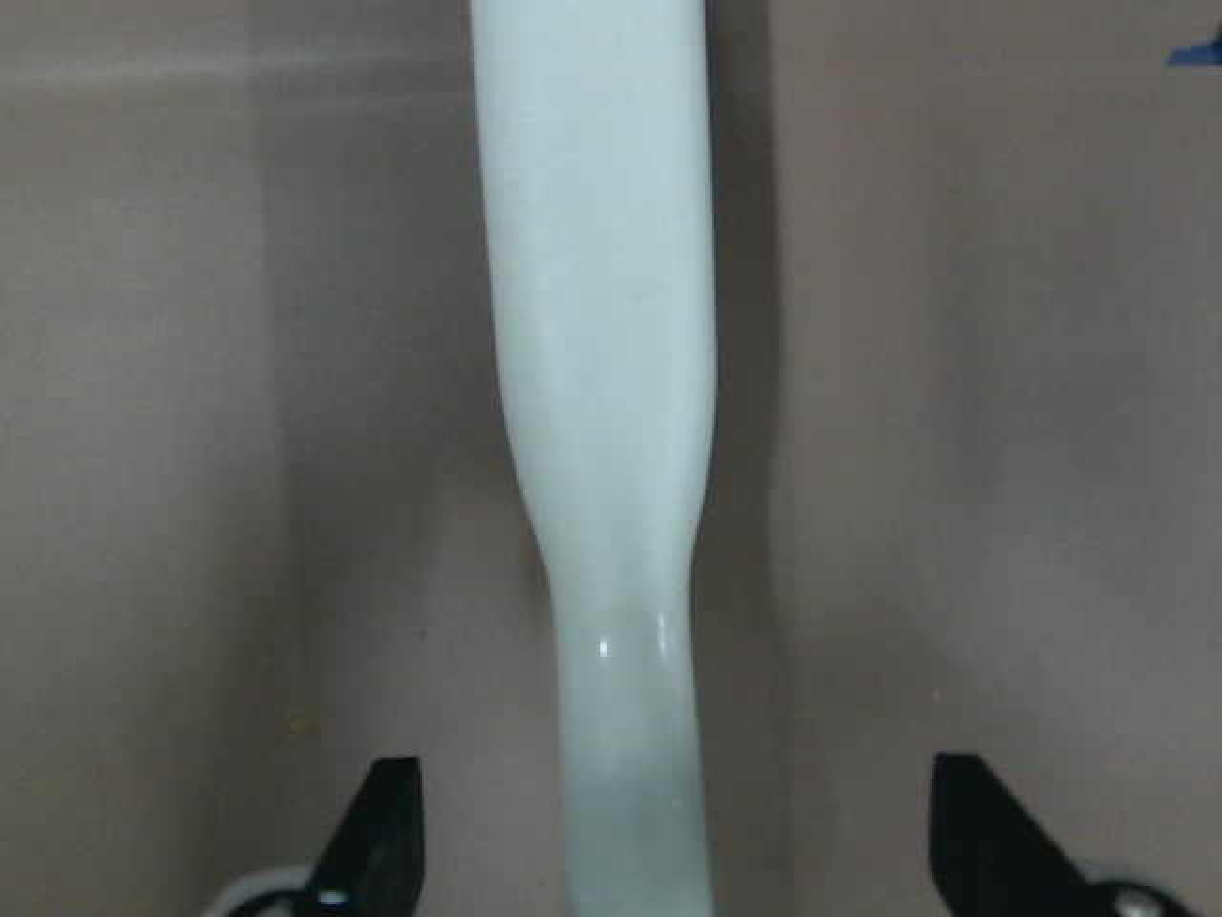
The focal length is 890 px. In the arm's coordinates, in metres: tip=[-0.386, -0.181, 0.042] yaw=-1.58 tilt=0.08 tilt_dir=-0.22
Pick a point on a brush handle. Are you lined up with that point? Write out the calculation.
Brush handle: pixel (592, 90)
Going straight down, the gripper lands at: (684, 779)
Gap right in the picture: about -0.013 m
Gap up in the picture: about 0.120 m
Picture right, in the arm's axes = (cos(yaw), sin(yaw)) = (cos(-1.58), sin(-1.58)) = (-0.009, -1.000)
Picture up, in the arm's axes = (-sin(yaw), cos(yaw)) = (1.000, -0.009)
Move = gap right * picture right + gap up * picture up = -0.013 * (-0.009, -1.000) + 0.120 * (1.000, -0.009) = (0.120, 0.012) m
Target = tip + move = (-0.386, -0.181) + (0.120, 0.012) = (-0.266, -0.169) m
Length of the move = sqrt(0.120^2 + 0.012^2) = 0.121 m
Lined up (within 0.02 m)? 0.121 >= 0.02, so no
